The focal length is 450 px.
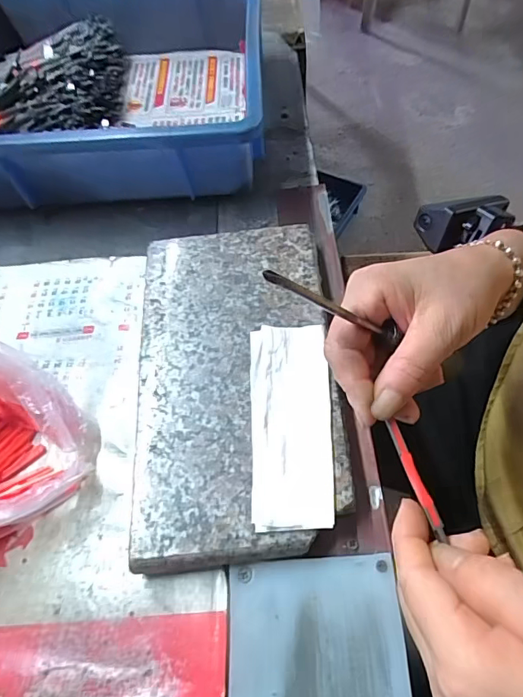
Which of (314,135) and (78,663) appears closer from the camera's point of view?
(78,663)

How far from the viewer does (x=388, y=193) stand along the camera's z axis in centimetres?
130.4

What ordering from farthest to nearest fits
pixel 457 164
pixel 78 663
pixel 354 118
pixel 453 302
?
pixel 354 118 → pixel 457 164 → pixel 78 663 → pixel 453 302

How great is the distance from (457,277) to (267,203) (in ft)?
0.78

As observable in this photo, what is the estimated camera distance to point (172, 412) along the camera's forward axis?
0.30 m

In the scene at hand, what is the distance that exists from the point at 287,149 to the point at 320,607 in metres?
0.41

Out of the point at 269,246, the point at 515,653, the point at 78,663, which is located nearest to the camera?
the point at 515,653

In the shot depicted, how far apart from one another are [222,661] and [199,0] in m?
0.63

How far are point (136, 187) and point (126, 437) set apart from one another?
23.1 cm

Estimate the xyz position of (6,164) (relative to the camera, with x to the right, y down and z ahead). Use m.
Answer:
(-0.210, -0.153, 0.398)

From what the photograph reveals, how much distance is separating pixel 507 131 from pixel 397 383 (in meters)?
1.68

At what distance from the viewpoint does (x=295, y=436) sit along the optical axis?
0.28 metres

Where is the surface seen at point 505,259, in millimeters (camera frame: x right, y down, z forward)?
(144, -52, 249)

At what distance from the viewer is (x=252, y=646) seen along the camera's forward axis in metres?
0.24

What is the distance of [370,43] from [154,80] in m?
1.69

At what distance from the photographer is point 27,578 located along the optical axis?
27.8cm

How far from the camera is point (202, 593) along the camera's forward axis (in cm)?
26.0

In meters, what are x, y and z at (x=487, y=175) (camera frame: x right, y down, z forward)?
(0.752, -0.571, 1.411)

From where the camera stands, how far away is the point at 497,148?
1.46 meters

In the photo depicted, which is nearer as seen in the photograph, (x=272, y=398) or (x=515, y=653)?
(x=515, y=653)

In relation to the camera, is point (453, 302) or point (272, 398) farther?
point (272, 398)

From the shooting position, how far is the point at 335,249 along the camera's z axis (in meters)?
0.39

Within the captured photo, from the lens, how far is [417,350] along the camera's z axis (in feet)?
0.72
